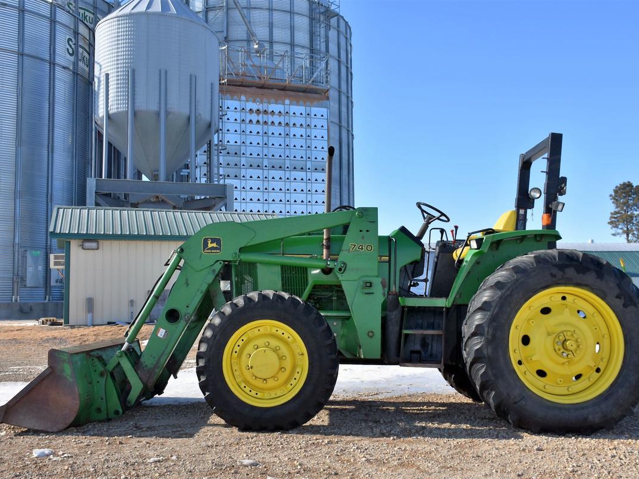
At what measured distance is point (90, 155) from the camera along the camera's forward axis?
27745 mm

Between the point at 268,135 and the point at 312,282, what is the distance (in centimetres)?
2442

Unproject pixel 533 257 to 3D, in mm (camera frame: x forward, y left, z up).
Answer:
(5071, -1751, -144)

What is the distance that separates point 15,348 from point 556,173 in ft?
35.0

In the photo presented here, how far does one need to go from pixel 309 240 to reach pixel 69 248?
13.1 m

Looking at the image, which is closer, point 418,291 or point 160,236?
point 418,291

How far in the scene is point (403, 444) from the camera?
15.1ft

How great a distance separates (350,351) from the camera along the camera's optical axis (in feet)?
18.4

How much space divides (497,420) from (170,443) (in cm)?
280

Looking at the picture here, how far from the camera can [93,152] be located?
24.9m

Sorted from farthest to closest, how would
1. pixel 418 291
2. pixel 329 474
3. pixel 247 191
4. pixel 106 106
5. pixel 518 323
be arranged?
pixel 247 191 → pixel 106 106 → pixel 418 291 → pixel 518 323 → pixel 329 474

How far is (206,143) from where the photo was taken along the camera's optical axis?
27701mm

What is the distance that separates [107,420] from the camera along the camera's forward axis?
214 inches

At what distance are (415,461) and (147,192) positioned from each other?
718 inches

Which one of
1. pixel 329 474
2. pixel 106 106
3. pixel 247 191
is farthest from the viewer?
pixel 247 191

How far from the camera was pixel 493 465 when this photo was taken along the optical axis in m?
4.06

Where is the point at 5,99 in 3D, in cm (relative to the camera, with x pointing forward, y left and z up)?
(2415, 1221, 546)

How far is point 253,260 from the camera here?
5.71m

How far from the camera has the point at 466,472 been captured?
12.9 feet

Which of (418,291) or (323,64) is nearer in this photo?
(418,291)

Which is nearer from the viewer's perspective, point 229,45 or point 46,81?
point 46,81

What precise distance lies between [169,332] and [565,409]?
11.0 feet

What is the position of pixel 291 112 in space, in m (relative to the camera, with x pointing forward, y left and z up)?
(30.06, 1.33, 6.13)
